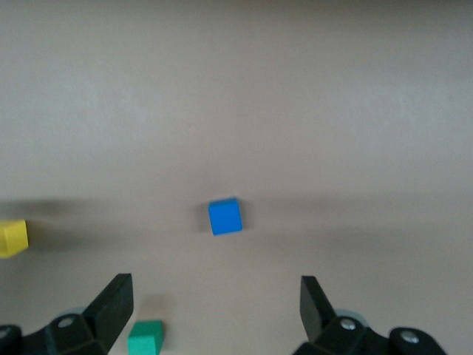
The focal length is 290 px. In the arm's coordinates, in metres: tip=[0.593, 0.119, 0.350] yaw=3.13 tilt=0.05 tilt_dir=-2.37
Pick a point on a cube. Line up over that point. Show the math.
Cube: pixel (146, 336)
Going straight down, the gripper lands at: (223, 195)
Offset right in the picture ≈ -0.138 m
Offset up in the picture ≈ -0.245 m
Picture right, in the arm's axes = (cos(yaw), sin(yaw)) = (cos(3.13), sin(3.13)) = (-1.000, 0.012)
Picture up, in the arm's axes = (-sin(yaw), cos(yaw)) = (-0.012, -1.000)
Move = offset right * picture right + offset up * picture up = -0.138 * (-1.000, 0.012) + (-0.245) * (-0.012, -1.000) = (0.141, 0.243) m
Target = tip + move = (0.593, 0.119) + (0.141, 0.243) = (0.734, 0.362) m
Distance to move = sqrt(0.141^2 + 0.243^2) = 0.281 m
Already lined up (within 0.02 m)? 0.281 >= 0.02, so no
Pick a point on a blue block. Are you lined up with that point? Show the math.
Blue block: pixel (224, 211)
Going straight down, the gripper lands at: (223, 195)
Offset right in the picture ≈ 0.001 m
Offset up in the picture ≈ -0.019 m
Picture right, in the arm's axes = (cos(yaw), sin(yaw)) = (cos(3.13), sin(3.13)) = (-1.000, 0.012)
Picture up, in the arm's axes = (-sin(yaw), cos(yaw)) = (-0.012, -1.000)
Move = offset right * picture right + offset up * picture up = 0.001 * (-1.000, 0.012) + (-0.019) * (-0.012, -1.000) = (-0.001, 0.019) m
Target = tip + move = (0.593, 0.119) + (-0.001, 0.019) = (0.592, 0.138) m
Distance to move = sqrt((-0.001)^2 + 0.019^2) = 0.019 m
Lined up (within 0.02 m)? 0.019 < 0.02, so yes
